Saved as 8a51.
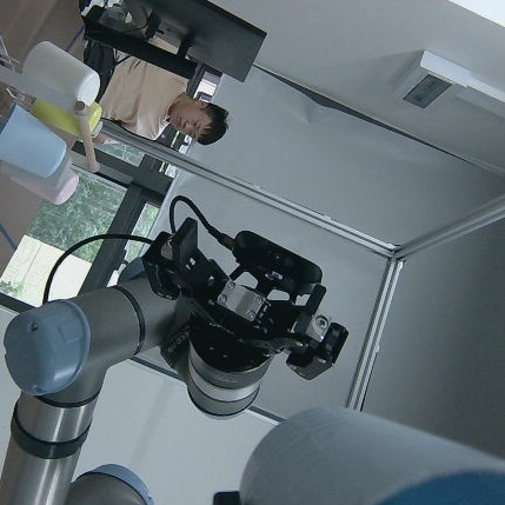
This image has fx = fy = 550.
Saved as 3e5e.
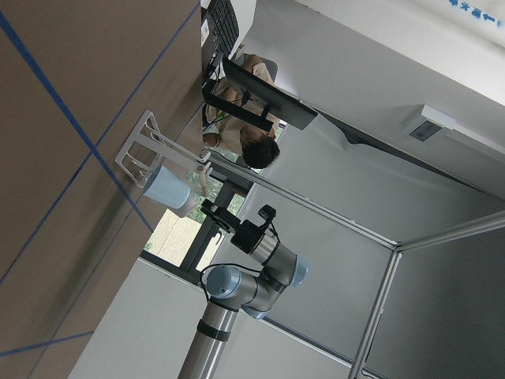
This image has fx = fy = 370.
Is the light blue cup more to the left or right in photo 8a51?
Left.

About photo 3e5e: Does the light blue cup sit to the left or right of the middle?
Left.

